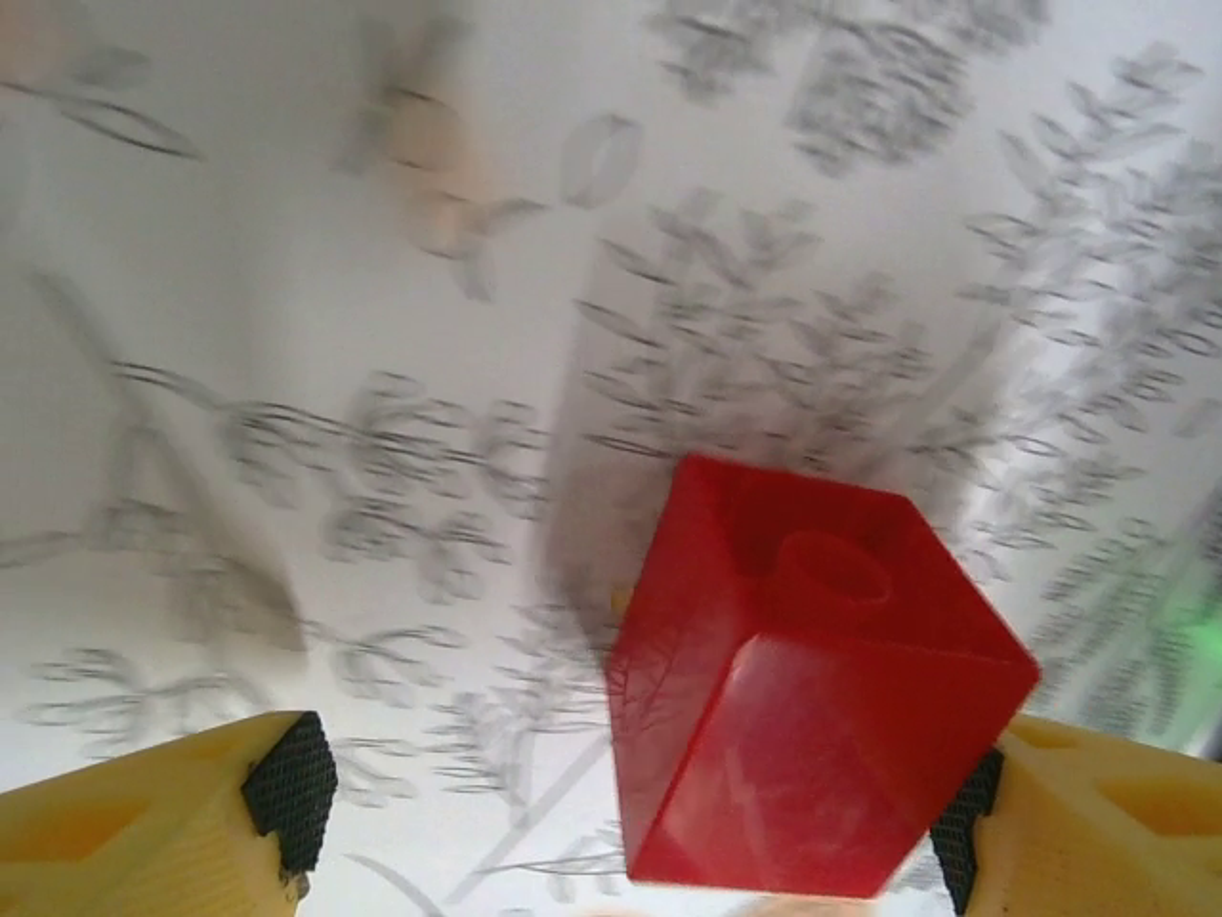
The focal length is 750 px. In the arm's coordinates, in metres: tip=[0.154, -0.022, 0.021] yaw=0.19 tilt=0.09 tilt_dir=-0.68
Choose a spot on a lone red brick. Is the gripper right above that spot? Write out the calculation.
Lone red brick: at (821, 698)
Going straight down, the gripper lands at: (626, 742)
Offset right in the image ≈ 0.018 m
Offset up in the image ≈ 0.021 m
Image right, in the arm's axes = (cos(yaw), sin(yaw)) = (cos(0.19), sin(0.19)) = (0.982, 0.189)
Image up, in the arm's axes = (-sin(yaw), cos(yaw)) = (-0.189, 0.982)
Move = offset right × image right + offset up × image up = 0.018 × (0.982, 0.189) + 0.021 × (-0.189, 0.982) = (0.014, 0.024) m
Target = tip + move = (0.154, -0.022) + (0.014, 0.024) = (0.168, 0.002) m
Length of the move = √(0.014² + 0.024²) = 0.028 m
Lined up (within 0.02 m)? 0.028 ≥ 0.02, so no
